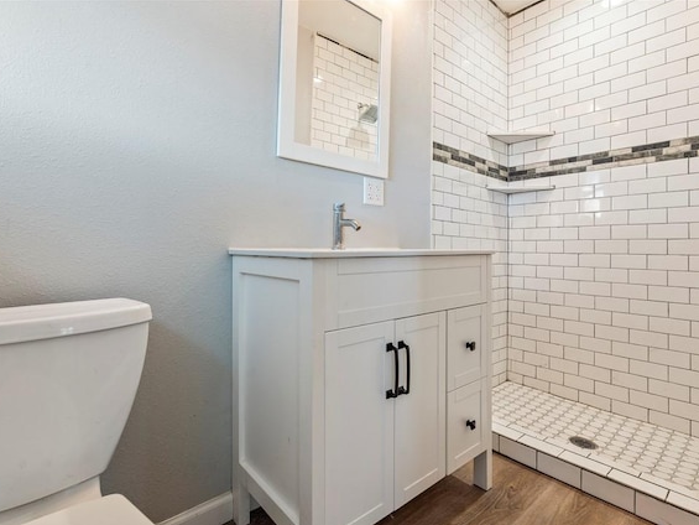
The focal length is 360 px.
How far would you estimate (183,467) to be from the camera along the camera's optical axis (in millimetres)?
1149

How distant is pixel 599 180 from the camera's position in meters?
2.10

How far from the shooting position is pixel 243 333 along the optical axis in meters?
1.20

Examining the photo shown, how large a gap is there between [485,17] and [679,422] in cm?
250

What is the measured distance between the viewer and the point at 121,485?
40.3 inches

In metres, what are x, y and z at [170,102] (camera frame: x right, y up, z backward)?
(-0.56, 0.50, -1.10)

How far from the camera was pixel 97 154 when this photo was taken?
0.97 metres

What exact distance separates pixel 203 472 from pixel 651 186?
245cm

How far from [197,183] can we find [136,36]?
1.45 ft

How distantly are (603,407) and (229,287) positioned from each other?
7.06 feet

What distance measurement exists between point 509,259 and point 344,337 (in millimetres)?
1872

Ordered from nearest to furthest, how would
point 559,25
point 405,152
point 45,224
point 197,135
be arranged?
point 45,224
point 197,135
point 405,152
point 559,25

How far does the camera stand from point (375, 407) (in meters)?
1.06

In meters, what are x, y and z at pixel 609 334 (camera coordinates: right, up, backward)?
(1.45, -0.41, -2.07)

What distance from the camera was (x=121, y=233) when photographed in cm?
101

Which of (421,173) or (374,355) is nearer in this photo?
(374,355)

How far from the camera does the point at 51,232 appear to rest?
0.91 m

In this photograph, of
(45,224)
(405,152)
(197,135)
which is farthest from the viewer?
(405,152)

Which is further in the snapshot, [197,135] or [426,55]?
[426,55]

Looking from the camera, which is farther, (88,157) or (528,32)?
(528,32)

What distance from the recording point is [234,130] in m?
1.23

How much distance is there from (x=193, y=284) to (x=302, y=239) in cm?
45

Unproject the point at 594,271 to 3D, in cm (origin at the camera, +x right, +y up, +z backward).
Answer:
(140, -5, -212)
